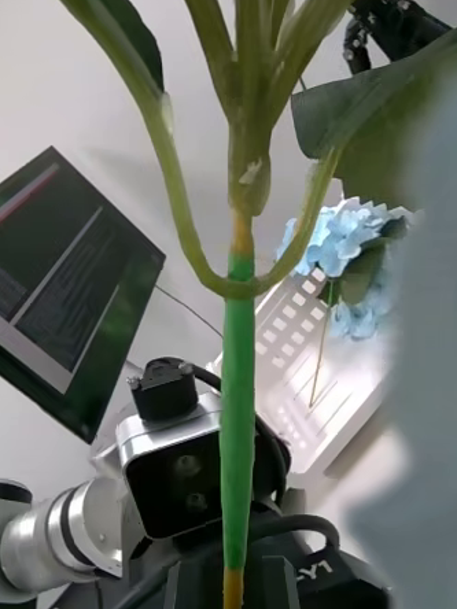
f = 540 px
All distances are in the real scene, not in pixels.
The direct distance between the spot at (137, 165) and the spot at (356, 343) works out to 1.61 m.
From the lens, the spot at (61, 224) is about 1.71 m away.
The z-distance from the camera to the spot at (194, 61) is 2.10 m.
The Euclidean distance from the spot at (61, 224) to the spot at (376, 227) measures 1.22 m.
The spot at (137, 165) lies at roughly 2.16 m from the camera.
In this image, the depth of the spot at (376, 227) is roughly 0.74 m.
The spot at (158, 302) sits 2.34 m from the camera.
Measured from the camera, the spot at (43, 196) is 1.72 m away.
